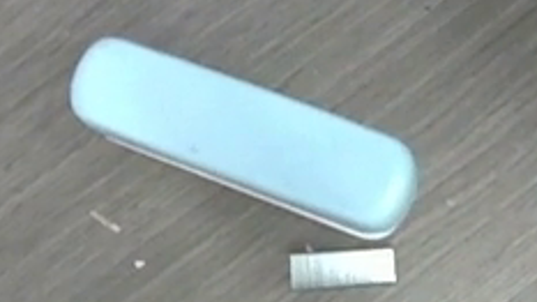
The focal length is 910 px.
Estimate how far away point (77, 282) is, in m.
0.294
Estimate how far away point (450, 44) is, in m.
0.308
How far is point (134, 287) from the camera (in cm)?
29.5
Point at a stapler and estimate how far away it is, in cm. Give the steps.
Location: (240, 139)
Edges: (74, 70), (413, 202)
Size in the image = √((413 − 74)² + (202 − 70)²) = 364 px
Actual size ≈ 10.5 cm
Depth = focal length × actual size / size in the image = 910 × 10.5 / 364 = 26.2 cm
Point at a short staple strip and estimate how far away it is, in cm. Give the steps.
Location: (346, 268)
Edges: (292, 272), (395, 265)
Size in the image = √((395 − 292)² + (272 − 265)²) = 103 px
Actual size ≈ 3.4 cm
Depth = focal length × actual size / size in the image = 910 × 3.4 / 103 = 30.0 cm
